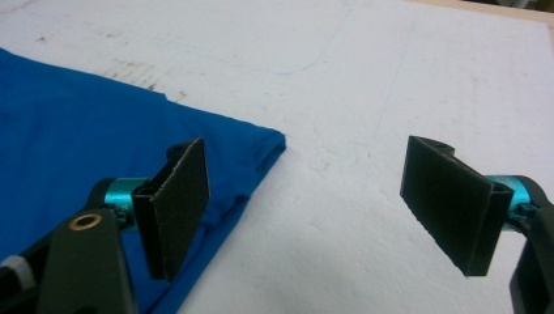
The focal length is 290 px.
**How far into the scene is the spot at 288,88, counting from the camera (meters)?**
Roughly 0.238 m from the viewpoint.

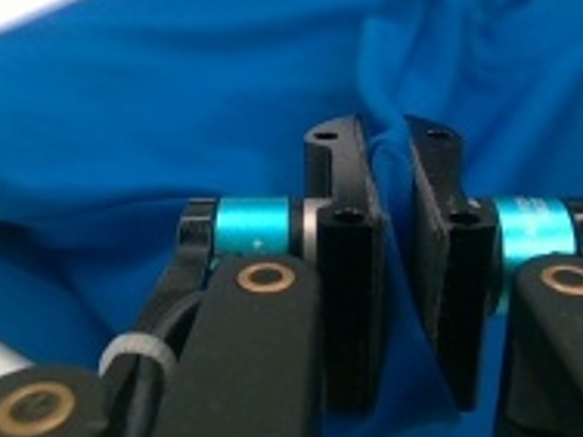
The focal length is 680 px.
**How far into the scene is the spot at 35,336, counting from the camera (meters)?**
Roughly 0.126 m from the viewpoint.

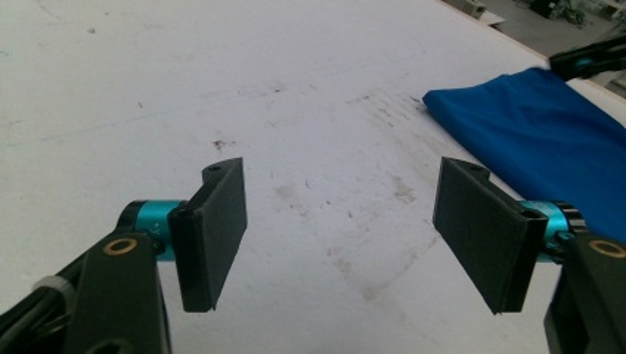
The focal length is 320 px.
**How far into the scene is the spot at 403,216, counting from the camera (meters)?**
Roughly 0.188 m from the viewpoint.

